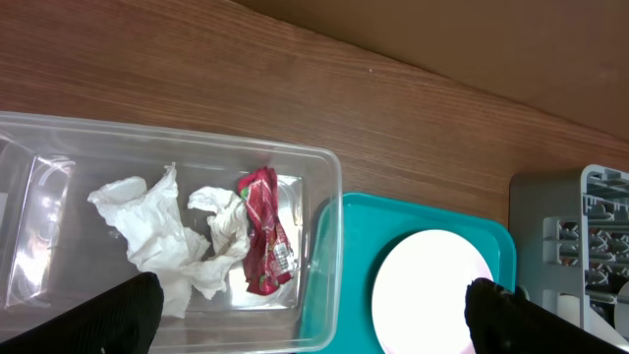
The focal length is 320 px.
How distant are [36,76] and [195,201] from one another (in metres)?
0.22

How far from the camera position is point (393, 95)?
18.52 inches

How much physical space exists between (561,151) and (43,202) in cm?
74.6

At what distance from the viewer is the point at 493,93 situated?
0.52 m

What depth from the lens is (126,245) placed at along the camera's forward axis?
341 mm

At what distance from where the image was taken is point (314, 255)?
1.267 feet

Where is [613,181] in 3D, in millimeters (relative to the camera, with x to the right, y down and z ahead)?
(419, 5, 445)

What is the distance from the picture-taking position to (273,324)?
368mm

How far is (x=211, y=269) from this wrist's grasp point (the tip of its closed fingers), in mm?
257

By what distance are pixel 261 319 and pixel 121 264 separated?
16.4 cm

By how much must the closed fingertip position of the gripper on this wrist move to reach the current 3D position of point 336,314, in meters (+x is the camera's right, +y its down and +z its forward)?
(0.019, 0.092, 0.198)

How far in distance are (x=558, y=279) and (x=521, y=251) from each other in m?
0.06

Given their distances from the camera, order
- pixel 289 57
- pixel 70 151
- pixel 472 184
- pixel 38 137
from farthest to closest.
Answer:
pixel 472 184, pixel 289 57, pixel 70 151, pixel 38 137

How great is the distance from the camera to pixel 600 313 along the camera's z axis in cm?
44.7

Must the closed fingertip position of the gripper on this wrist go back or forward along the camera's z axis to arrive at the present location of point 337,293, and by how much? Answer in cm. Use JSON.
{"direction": "forward", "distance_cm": 20.2}

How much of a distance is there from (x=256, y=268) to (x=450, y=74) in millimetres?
402

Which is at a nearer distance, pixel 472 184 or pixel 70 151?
pixel 70 151

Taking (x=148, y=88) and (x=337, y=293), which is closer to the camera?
(x=337, y=293)

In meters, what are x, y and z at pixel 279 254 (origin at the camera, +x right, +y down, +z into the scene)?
(-0.041, 0.085, 0.356)

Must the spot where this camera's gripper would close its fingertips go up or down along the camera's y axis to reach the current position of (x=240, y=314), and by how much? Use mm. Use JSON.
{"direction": "down", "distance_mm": 120}

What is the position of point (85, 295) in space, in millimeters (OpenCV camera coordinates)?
(-239, 121, 326)

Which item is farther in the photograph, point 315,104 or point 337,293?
point 315,104

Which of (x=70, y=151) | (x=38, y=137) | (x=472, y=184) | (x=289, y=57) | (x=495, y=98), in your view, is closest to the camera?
(x=38, y=137)

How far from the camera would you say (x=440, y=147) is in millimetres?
480

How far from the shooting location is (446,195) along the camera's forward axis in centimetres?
47.0

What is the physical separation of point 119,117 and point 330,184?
25.7 cm

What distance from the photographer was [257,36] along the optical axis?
426 millimetres
